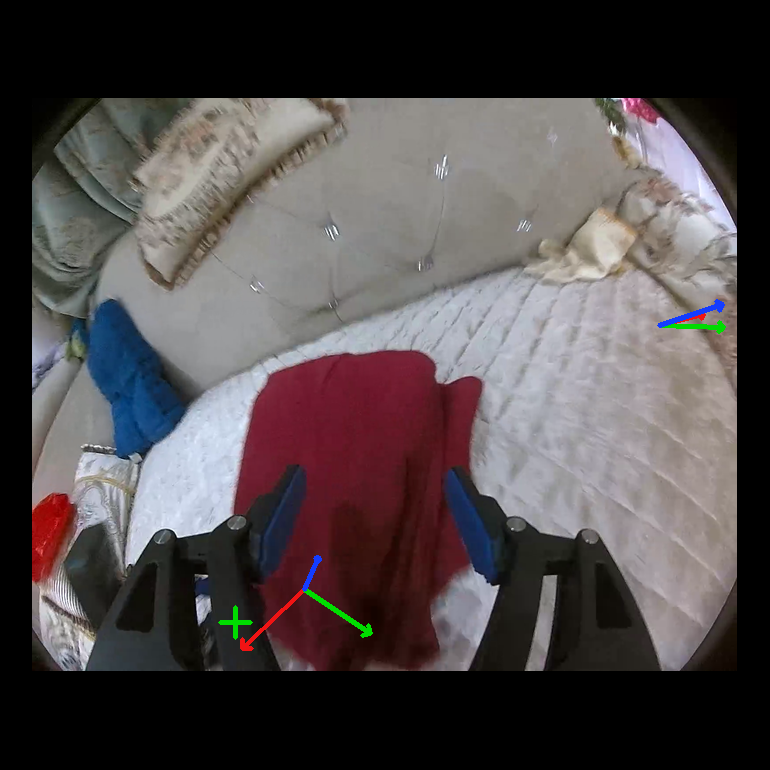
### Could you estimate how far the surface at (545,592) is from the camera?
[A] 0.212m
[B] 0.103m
B

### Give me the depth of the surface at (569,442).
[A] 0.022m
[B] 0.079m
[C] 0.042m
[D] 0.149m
D

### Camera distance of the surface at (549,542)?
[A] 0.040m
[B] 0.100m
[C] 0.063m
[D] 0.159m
C

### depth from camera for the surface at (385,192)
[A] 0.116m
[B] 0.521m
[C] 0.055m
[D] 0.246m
D

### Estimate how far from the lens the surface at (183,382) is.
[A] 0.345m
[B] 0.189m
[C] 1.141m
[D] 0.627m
D

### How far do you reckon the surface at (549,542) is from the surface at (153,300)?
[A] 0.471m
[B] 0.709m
B

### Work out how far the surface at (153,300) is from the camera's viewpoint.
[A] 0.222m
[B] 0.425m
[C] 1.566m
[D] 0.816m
B

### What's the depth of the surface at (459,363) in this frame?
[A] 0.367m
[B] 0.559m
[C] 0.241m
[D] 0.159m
C

